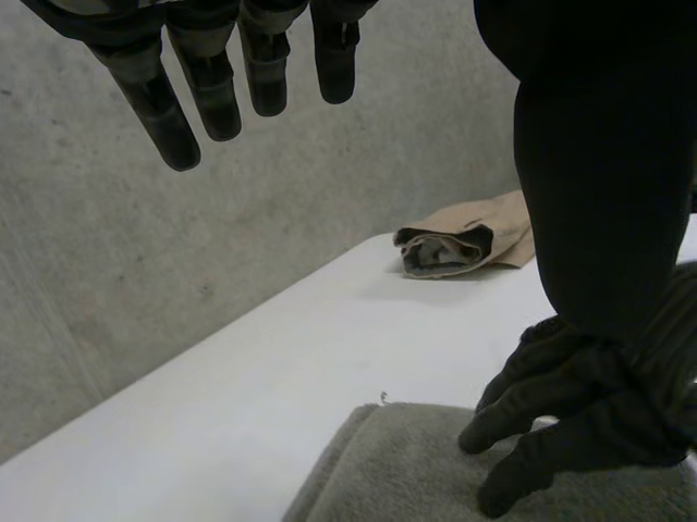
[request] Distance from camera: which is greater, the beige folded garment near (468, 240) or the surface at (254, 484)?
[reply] beige folded garment near (468, 240)
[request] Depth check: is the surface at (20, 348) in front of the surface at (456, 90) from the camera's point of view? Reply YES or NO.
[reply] YES
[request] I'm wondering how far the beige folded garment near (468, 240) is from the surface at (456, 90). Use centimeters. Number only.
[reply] 84.7
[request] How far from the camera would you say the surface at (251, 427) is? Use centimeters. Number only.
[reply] 43.8
